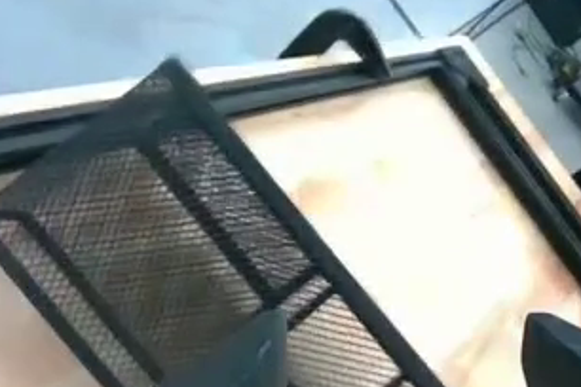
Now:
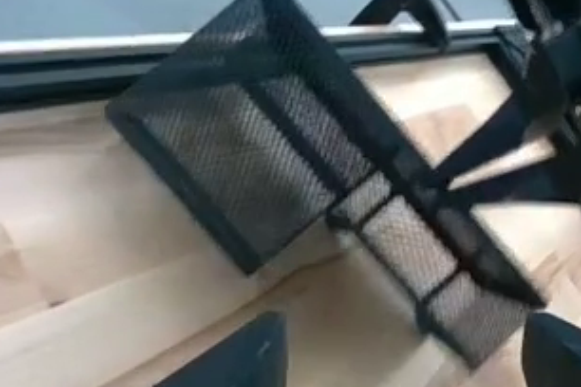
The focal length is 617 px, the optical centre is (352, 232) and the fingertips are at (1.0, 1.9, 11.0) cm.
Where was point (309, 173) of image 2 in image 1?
[229, 270]
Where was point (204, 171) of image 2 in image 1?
[97, 270]
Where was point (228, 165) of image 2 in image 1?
[126, 262]
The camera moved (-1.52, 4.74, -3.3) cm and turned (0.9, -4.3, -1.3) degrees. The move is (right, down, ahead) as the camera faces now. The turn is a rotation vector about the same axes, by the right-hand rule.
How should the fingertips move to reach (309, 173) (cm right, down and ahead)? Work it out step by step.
Match in image 1: (229, 270)
Lens distortion: small
With the camera's turn undone = (229, 270) rotated by (-0.9, 4.3, 1.3) degrees = (275, 277)
Disparity in y = 277 - 173 = 104 px
Pixels from centre = 277 - 232 = 45 px
Depth = (focal length × move down - pixels from centre × move ahead) / disparity = (617 × 4.74 - 45 × (-3.3)) / 104 = (2924.58 - (-148.5)) / 104 = 3073.08 / 104 = 29.5 cm
Right of the camera = (x - centre x) × depth / focal length = (309 - 352) × 29.5 / 617 = -2.1 cm
Down from the camera = (y - centre y) × depth / focal length = (173 - 232) × 29.5 / 617 = -2.8 cm
From the fingertips = (right, down, depth) - fingertips = (-2.1, -2.8, 29.5) - (1.0, 1.9, 11.0) = (-3.1, -4.7, 18.5) cm
Between the fingers? no
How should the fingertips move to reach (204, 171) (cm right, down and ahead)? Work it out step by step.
Match in image 1: (97, 270)
Lens distortion: small
With the camera's turn undone = (97, 270) rotated by (-0.9, 4.3, 1.3) degrees = (149, 273)
Disparity in y = 273 - 171 = 102 px
Pixels from centre = 273 - 232 = 41 px
Depth = (focal length × move down - pixels from centre × move ahead) / disparity = (617 × 4.74 - 41 × (-3.3)) / 102 = (2924.58 - (-135.3)) / 102 = 3059.88 / 102 = 30.0 cm
Right of the camera = (x - centre x) × depth / focal length = (204 - 352) × 30.0 / 617 = -7.2 cm
Down from the camera = (y - centre y) × depth / focal length = (171 - 232) × 30.0 / 617 = -3.0 cm
From the fingertips = (right, down, depth) - fingertips = (-7.2, -3.0, 30.0) - (1.0, 1.9, 11.0) = (-8.2, -4.9, 19.0) cm
Between the fingers? no
